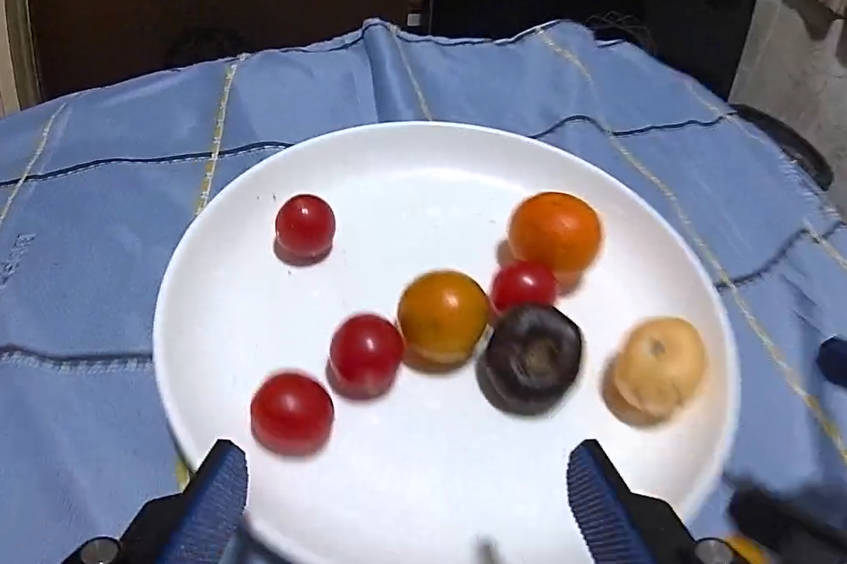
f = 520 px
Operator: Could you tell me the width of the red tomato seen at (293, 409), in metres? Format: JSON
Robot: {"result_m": 0.030}
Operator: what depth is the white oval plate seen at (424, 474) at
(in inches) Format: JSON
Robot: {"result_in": 7.6}
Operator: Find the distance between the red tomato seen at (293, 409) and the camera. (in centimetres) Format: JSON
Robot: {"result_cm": 17.8}
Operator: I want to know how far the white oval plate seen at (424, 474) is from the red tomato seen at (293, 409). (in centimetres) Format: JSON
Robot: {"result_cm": 5.6}
